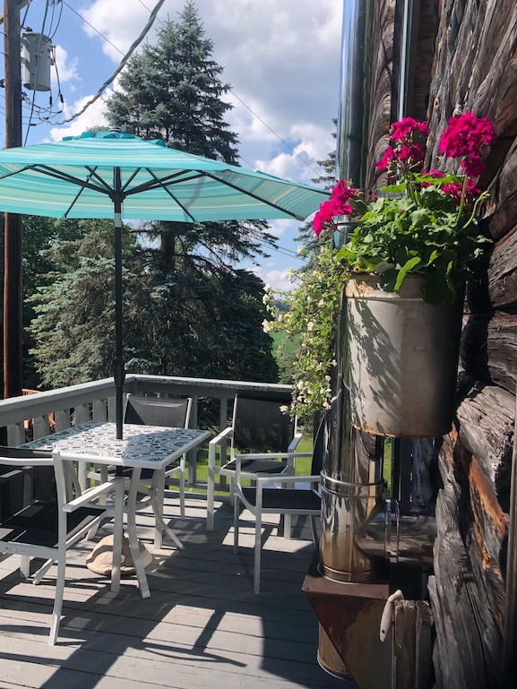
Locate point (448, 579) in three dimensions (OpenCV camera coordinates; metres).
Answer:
(0.45, 0.55, 1.35)

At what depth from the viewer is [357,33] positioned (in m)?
1.92

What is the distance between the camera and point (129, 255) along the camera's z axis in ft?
42.2

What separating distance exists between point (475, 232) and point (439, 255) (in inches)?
3.8

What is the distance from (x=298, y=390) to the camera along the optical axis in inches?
76.3

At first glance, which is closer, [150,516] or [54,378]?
[150,516]

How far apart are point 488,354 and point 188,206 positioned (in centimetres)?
312

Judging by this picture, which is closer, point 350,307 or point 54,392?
point 350,307

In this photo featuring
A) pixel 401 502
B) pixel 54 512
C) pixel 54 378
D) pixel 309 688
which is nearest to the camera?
pixel 401 502

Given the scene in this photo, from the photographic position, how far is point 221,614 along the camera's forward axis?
2.70 meters

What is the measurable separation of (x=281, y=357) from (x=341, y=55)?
1.12m

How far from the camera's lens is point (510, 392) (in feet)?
3.41

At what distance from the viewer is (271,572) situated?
10.3ft

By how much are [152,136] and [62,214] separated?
9.69 metres

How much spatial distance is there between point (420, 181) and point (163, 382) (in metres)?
3.44

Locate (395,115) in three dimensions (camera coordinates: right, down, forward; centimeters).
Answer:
(56, -93, 231)

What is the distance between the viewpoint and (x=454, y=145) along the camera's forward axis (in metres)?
1.06

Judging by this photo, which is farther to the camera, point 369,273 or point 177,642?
point 177,642

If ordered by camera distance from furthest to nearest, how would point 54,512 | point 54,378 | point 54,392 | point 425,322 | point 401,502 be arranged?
1. point 54,378
2. point 54,392
3. point 54,512
4. point 401,502
5. point 425,322

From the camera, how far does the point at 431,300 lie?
1235 mm

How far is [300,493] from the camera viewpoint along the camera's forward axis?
125 inches

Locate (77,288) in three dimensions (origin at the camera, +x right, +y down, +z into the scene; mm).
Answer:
(-3980, -1242, 12594)

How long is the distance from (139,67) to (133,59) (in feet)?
0.70
